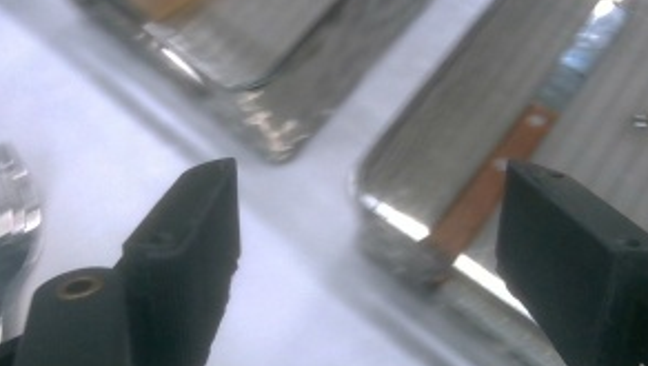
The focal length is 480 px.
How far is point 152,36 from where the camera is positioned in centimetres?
17.1

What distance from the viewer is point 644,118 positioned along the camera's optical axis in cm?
22.8

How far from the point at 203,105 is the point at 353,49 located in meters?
0.075

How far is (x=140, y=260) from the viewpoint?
0.067m

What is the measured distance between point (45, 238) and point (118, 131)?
59 millimetres

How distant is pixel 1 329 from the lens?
210 millimetres

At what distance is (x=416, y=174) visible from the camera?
22.2cm

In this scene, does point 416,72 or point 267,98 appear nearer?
point 267,98

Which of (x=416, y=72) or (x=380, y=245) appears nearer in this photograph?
(x=380, y=245)

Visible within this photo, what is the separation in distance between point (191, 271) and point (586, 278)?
0.194 ft

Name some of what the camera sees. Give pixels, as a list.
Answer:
- knife [507,167]

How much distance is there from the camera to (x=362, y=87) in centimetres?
23.9

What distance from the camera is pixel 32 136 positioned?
23.9cm

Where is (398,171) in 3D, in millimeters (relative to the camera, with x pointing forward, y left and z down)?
(222, -34, -5)

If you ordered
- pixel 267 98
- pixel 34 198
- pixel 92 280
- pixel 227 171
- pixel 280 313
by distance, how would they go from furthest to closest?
pixel 34 198, pixel 280 313, pixel 267 98, pixel 227 171, pixel 92 280

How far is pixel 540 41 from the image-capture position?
0.243 meters

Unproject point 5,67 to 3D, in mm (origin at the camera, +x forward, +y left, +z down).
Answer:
(252, 169, -61)
